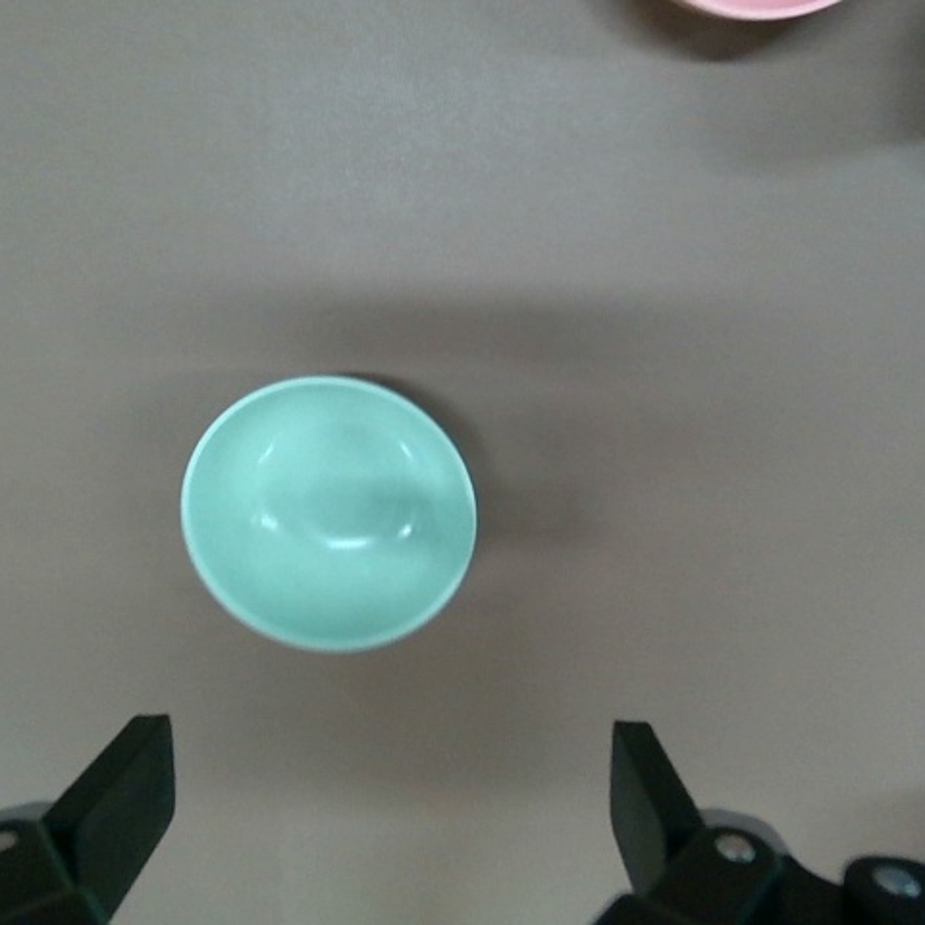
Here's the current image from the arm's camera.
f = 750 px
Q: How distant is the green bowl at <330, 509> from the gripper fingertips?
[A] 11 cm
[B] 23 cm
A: [B]
